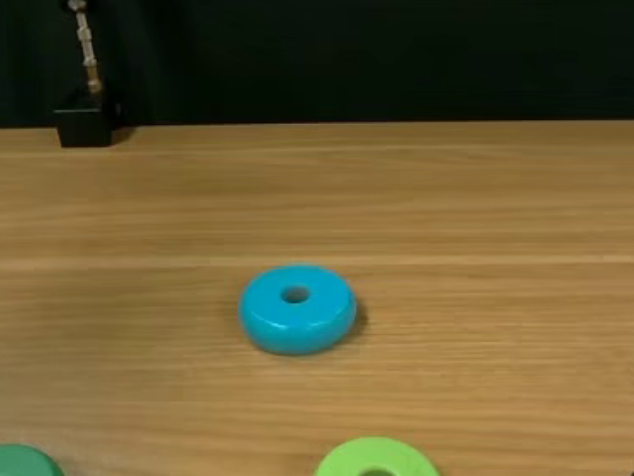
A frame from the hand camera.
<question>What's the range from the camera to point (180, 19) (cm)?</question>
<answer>67.5</answer>
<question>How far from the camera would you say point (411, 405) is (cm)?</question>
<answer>31.2</answer>
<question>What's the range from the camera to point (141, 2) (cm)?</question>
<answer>66.9</answer>
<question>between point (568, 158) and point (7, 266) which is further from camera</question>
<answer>point (568, 158)</answer>
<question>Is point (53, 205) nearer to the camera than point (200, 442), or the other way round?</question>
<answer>point (200, 442)</answer>
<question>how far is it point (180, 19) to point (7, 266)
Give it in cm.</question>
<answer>35.6</answer>
